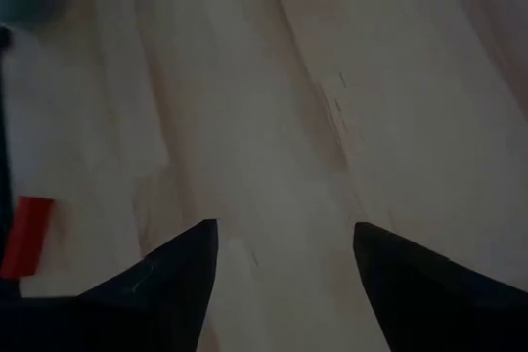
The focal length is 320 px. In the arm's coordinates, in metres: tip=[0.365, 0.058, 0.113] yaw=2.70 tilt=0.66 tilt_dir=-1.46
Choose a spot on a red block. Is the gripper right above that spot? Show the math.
Red block: at (31, 218)
Spot straight below the gripper: (339, 235)
Offset right in the picture ≈ -0.281 m
Offset up in the picture ≈ 0.014 m
Picture right, in the arm's axes = (cos(yaw), sin(yaw)) = (cos(2.70), sin(2.70)) = (-0.904, 0.427)
Picture up, in the arm's axes = (-sin(yaw), cos(yaw)) = (-0.427, -0.904)
Move = offset right * picture right + offset up * picture up = -0.281 * (-0.904, 0.427) + 0.014 * (-0.427, -0.904) = (0.248, -0.133) m
Goal = tip + move = (0.365, 0.058) + (0.248, -0.133) = (0.613, -0.075) m
Distance to move = sqrt(0.248^2 + (-0.133)^2) = 0.281 m
Lined up (within 0.02 m)? 0.281 >= 0.02, so no
